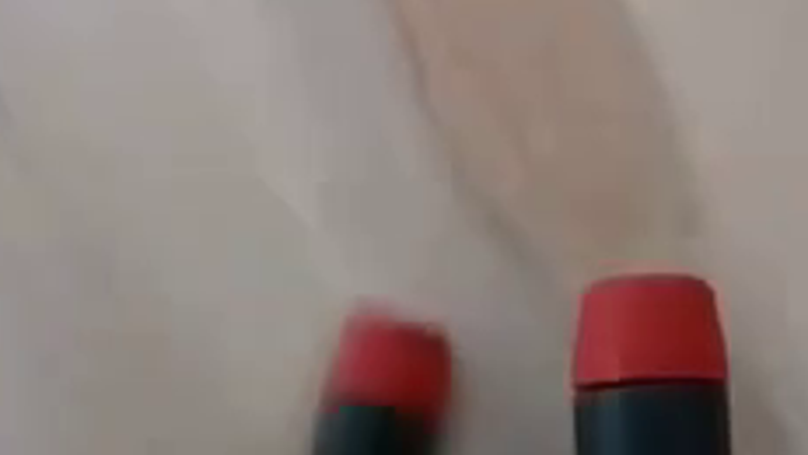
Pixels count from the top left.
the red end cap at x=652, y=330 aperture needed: 1.3 centimetres
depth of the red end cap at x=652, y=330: 10.2 centimetres
